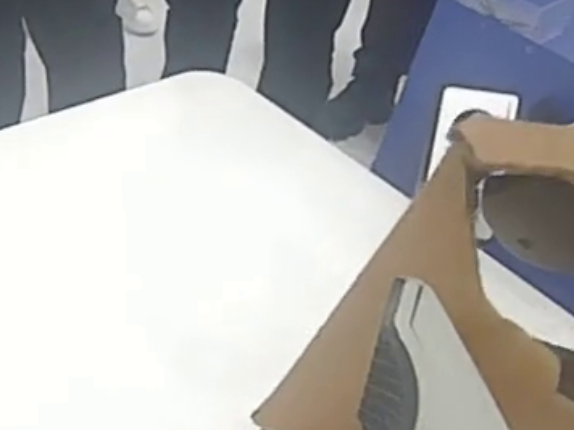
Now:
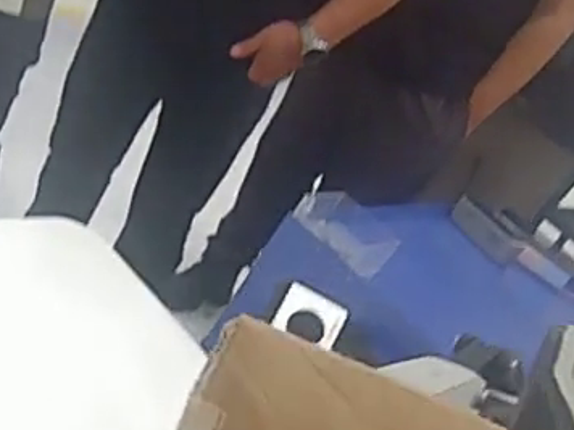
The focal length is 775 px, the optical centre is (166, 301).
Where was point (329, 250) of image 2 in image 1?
[498, 23]
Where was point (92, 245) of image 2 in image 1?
[234, 93]
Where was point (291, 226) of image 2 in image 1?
[446, 9]
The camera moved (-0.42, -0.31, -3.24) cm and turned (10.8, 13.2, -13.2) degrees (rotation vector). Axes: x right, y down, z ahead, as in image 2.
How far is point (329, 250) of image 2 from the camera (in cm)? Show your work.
Same point in image 1: (498, 23)
Lens distortion: small
Corrected for the turn = (498, 23) rotated by (-10.8, -13.2, 13.2) degrees = (327, 246)
Parallax in y = 246 - 250 = -4 px, too small to triangulate
Estimated depth ≈ 80.5 cm
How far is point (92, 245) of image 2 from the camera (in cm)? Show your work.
Same point in image 1: (234, 93)
Lens distortion: small
Corrected for the turn = (234, 93) rotated by (-10.8, -13.2, 13.2) degrees = (84, 243)
Parallax in x = 84 - 92 = -8 px, too small to triangulate
Estimated depth ≈ 88.3 cm
